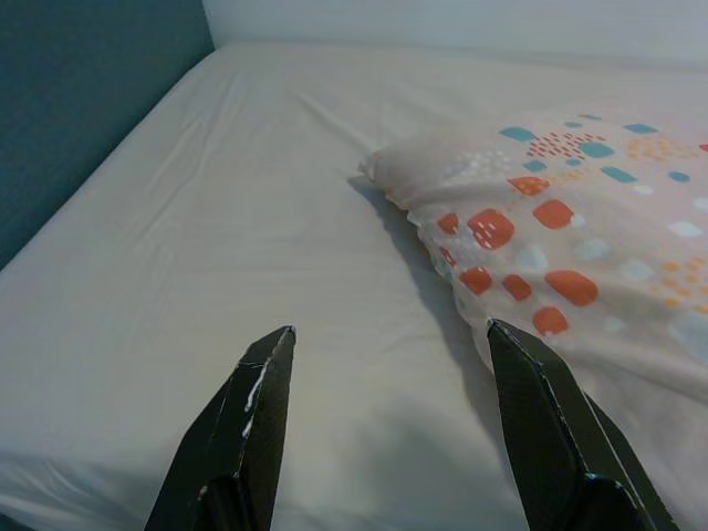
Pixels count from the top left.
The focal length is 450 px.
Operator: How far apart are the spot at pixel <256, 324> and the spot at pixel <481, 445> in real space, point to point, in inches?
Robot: 8.7 in
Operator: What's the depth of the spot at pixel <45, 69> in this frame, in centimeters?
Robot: 51.2 cm
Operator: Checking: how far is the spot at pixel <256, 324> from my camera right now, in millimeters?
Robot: 419 mm
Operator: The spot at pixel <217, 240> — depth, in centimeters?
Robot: 50.0 cm
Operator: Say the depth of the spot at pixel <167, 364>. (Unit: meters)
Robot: 0.386 m
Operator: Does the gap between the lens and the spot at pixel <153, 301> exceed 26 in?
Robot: nope
